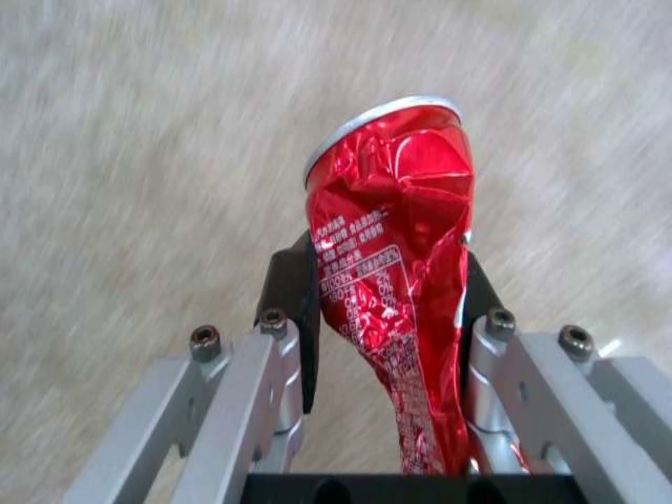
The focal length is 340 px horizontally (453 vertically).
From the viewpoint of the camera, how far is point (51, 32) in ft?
0.88

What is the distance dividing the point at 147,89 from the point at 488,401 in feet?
0.91

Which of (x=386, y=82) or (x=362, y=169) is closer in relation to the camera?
(x=362, y=169)

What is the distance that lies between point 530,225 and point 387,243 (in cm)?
20.5

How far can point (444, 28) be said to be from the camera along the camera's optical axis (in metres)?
0.33

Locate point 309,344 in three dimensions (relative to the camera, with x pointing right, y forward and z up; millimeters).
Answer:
(-7, 92, -18)

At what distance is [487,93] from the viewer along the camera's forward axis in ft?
1.00

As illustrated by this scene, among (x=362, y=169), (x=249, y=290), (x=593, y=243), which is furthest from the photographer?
(x=593, y=243)

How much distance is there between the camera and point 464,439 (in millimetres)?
94

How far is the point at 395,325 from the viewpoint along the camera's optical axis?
0.326ft

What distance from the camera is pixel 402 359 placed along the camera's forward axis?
0.327ft

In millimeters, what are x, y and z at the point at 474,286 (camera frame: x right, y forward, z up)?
(40, 98, -7)

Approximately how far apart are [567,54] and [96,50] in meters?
0.43

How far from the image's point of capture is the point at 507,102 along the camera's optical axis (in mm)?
304

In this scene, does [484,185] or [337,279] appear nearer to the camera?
[337,279]

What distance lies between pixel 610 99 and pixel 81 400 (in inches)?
17.95

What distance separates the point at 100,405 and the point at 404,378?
0.17 m

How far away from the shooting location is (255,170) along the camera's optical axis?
0.24m

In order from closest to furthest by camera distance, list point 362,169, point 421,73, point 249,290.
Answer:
point 362,169, point 249,290, point 421,73

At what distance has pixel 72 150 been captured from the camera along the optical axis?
0.23 metres

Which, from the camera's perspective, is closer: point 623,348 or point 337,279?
point 337,279

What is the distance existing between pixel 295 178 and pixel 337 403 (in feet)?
0.39

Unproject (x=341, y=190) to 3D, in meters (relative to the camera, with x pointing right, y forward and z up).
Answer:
(0.002, 0.100, 0.014)
